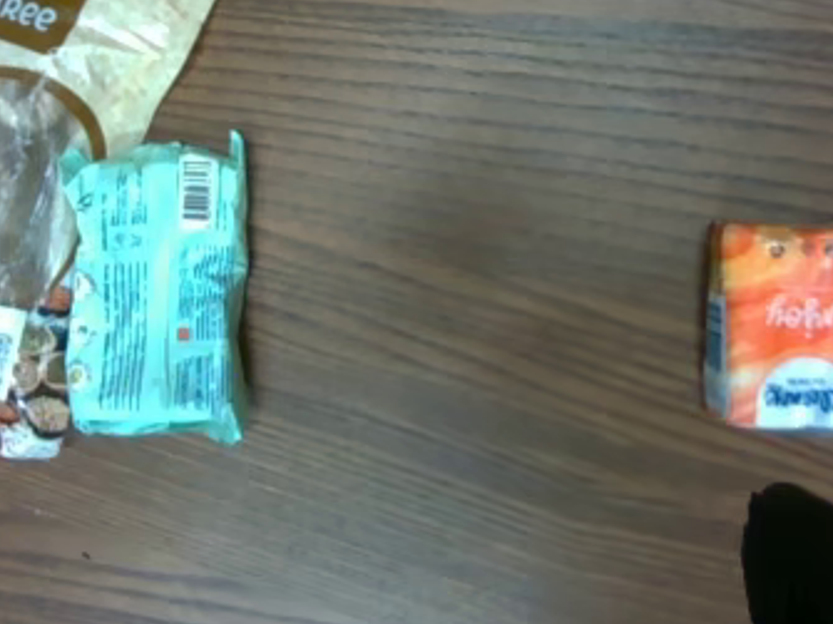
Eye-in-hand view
To place the orange pack at the teal packet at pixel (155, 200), the robot would have to move it horizontally to the left in the image.
compared to the barcode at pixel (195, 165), the orange pack is more to the right in this shot.
Looking at the image, the barcode is positioned relative to the orange pack in this vertical direction: up.
